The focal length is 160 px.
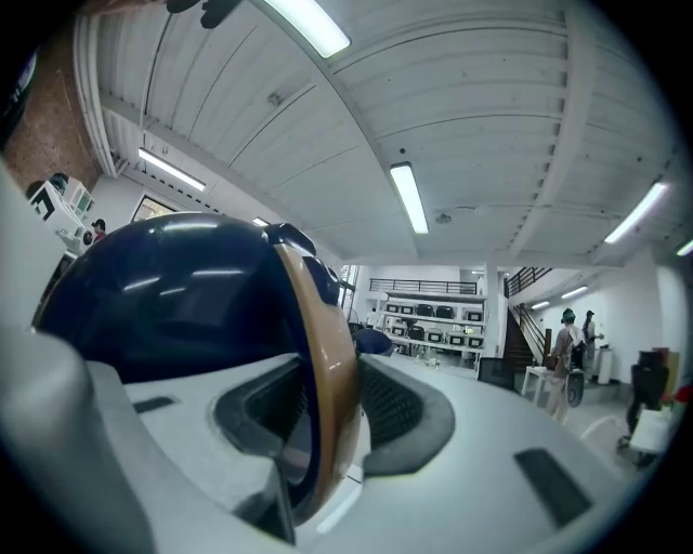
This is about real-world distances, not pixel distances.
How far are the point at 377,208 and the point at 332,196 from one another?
0.677 m

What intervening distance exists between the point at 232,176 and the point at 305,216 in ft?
4.618

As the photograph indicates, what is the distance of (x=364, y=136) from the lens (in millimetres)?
1099

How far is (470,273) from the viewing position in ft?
22.431

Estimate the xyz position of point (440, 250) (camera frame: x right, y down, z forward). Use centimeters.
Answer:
(208.0, -51.5, 301.3)

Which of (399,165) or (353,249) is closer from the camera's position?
(399,165)

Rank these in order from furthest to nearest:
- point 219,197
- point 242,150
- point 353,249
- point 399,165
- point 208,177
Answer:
1. point 353,249
2. point 219,197
3. point 208,177
4. point 242,150
5. point 399,165

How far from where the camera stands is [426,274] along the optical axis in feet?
25.348

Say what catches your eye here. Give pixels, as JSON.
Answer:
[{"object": "handle", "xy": [324, 358]}, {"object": "lid", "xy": [173, 303]}]

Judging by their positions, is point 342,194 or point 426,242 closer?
point 342,194

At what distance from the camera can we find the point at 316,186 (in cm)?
210.6

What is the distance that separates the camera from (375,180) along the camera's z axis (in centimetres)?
178.9

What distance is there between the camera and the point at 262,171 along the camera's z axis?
1.932m

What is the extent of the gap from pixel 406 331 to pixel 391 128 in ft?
9.532

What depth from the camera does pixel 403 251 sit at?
3.376 metres

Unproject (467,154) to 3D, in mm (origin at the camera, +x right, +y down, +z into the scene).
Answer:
(1262, -1195, 1132)

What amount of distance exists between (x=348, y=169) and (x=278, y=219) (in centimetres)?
184.9

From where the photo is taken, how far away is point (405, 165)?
3.877 ft
